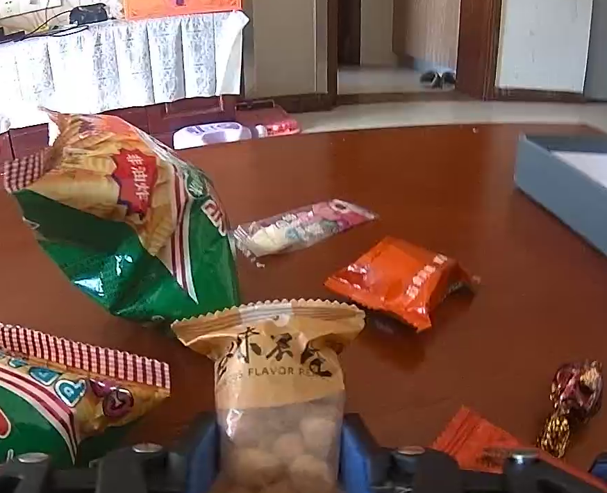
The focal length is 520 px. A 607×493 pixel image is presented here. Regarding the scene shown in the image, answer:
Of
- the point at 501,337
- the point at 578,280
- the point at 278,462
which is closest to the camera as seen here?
the point at 278,462

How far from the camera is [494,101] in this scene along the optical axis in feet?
8.617

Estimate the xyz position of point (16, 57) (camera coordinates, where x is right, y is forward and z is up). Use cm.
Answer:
(-94.3, 144.6, 66.2)

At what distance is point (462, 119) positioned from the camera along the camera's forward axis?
2247 millimetres

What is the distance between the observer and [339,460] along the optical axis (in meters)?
0.124

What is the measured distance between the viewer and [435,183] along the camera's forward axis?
37.6 centimetres

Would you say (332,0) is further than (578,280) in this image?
Yes

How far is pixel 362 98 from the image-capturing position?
251.1cm

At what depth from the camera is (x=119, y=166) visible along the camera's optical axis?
166 mm

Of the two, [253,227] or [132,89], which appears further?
[132,89]

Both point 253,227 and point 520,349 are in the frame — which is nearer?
point 520,349

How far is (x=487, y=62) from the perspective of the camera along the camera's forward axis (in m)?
2.531

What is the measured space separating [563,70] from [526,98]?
1.170 feet

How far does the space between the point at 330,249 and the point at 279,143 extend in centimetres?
18.1

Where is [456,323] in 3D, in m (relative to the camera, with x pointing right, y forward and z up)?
(0.072, 0.232, -0.035)

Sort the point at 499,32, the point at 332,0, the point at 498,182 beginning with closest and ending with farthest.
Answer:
the point at 498,182 < the point at 332,0 < the point at 499,32

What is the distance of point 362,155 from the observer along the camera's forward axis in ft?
1.384

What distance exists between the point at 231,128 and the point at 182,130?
17.4 centimetres

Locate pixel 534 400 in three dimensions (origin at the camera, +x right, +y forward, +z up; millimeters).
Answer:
(95, 188, -61)

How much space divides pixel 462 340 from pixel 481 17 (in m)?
2.721

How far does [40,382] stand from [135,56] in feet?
5.566

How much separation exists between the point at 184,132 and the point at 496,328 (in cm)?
164.4

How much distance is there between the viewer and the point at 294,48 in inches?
85.13
